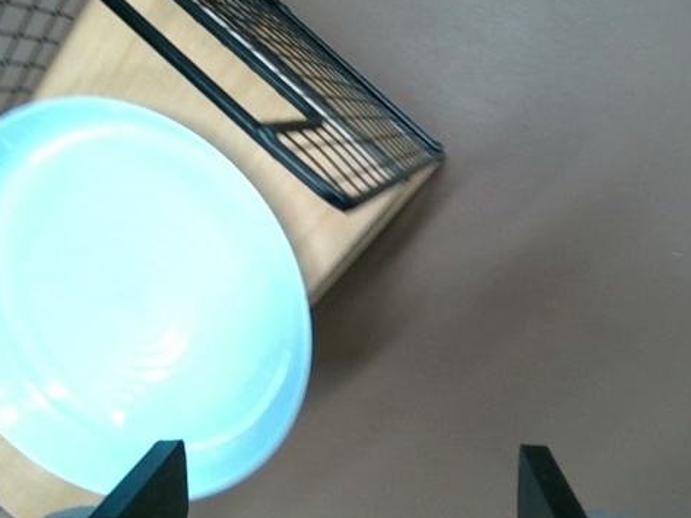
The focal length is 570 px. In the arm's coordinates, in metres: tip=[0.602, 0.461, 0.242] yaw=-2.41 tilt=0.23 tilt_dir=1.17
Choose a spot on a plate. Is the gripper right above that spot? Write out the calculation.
Plate: at (101, 295)
Where the gripper would land: (449, 262)
Gap right in the image ≈ -0.148 m
Gap up in the image ≈ 0.018 m, ignoring height (the point only appears below the landing spot because of the viewpoint)
Image right, in the arm's axes = (cos(yaw), sin(yaw)) = (cos(-2.41), sin(-2.41)) = (-0.744, -0.668)
Image up, in the arm's axes = (-sin(yaw), cos(yaw)) = (0.668, -0.744)
Move = gap right × image right + gap up × image up = -0.148 × (-0.744, -0.668) + 0.018 × (0.668, -0.744) = (0.122, 0.085) m
Target = tip + move = (0.602, 0.461) + (0.122, 0.085) = (0.724, 0.546) m
Length of the move = √(0.122² + 0.085²) = 0.149 m
Lined up (within 0.02 m)? 0.149 ≥ 0.02, so no
